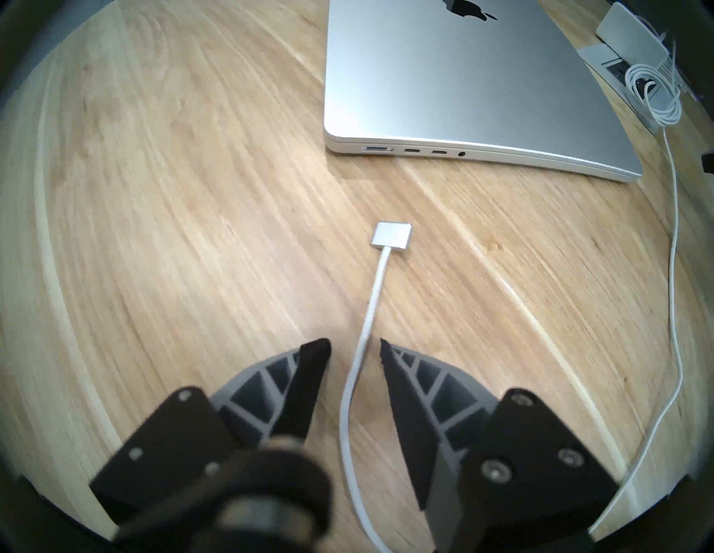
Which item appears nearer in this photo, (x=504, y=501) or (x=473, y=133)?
(x=504, y=501)

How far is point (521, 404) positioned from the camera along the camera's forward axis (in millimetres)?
72

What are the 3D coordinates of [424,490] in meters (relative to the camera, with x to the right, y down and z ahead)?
(0.020, 0.062, 0.070)

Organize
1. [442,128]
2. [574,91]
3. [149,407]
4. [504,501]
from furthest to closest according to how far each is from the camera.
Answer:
[574,91] → [442,128] → [149,407] → [504,501]

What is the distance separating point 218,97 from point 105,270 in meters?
0.121

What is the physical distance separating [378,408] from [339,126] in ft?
0.438

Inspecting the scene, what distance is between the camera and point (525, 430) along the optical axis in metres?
0.062

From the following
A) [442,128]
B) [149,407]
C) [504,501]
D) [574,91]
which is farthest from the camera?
[574,91]

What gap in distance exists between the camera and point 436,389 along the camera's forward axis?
0.279ft

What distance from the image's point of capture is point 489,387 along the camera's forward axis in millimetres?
119

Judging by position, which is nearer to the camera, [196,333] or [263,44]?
[196,333]

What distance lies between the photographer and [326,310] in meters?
0.123

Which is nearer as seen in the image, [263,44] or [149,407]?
[149,407]

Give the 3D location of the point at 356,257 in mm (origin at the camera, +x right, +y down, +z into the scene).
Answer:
(1, -8, 131)

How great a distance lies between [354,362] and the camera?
0.382ft

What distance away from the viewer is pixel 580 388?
0.120m

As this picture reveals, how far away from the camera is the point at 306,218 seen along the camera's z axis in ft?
0.440

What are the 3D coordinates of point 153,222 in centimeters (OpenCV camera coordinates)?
(-10.4, -2.7, 12.8)

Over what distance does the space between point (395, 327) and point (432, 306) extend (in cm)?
2.1

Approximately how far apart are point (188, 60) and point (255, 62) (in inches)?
2.14

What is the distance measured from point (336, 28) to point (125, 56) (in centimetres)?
18.3

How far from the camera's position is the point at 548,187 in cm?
15.1

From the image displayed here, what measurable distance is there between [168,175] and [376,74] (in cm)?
12.9
